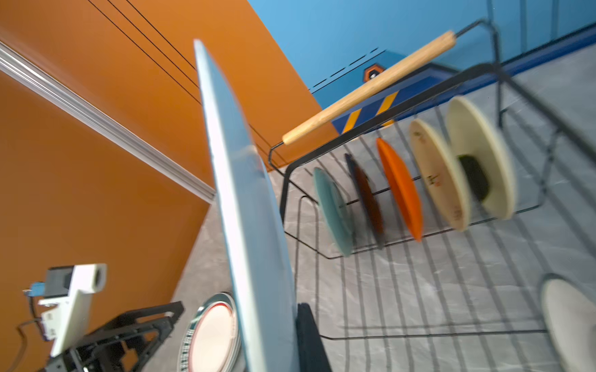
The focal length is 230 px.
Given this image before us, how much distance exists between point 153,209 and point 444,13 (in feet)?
2.966

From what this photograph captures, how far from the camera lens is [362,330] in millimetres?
344

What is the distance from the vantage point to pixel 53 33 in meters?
0.517

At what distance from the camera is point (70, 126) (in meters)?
0.653

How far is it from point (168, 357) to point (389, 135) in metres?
0.752

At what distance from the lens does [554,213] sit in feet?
0.934

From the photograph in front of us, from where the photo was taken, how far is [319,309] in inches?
15.76

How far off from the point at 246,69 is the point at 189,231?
605 mm

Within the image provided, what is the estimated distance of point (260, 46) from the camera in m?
0.470

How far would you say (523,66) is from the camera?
0.413m

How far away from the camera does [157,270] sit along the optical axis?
739mm

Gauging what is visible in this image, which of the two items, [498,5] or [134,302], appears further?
[134,302]

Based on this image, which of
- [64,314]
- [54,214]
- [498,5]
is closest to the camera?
[64,314]

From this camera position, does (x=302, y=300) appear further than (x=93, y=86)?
No

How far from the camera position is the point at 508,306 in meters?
0.267

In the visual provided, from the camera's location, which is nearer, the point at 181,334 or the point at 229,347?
the point at 229,347

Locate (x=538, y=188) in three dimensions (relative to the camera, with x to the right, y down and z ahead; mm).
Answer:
(314, 3, 307)

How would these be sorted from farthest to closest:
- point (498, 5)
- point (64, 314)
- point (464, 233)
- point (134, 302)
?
point (134, 302) > point (498, 5) > point (464, 233) > point (64, 314)

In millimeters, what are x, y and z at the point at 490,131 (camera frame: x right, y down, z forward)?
(188, -50, 228)

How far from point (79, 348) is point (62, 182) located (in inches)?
24.70

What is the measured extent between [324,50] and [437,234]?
1.221 ft

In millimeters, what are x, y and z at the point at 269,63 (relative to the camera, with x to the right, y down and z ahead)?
(-62, -250, 493)

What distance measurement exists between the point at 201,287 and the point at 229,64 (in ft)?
1.845
